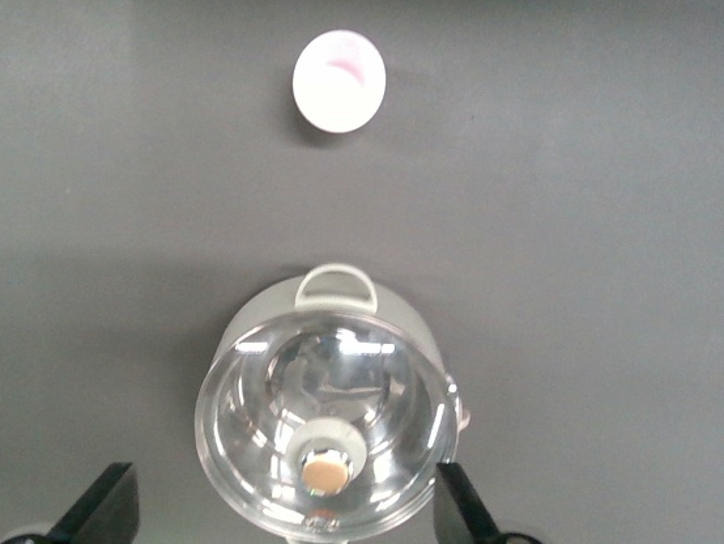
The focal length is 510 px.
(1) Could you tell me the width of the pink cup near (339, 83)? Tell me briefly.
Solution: Around 79mm, I'd say.
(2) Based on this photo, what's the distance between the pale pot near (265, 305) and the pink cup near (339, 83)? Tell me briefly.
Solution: About 225mm apart.
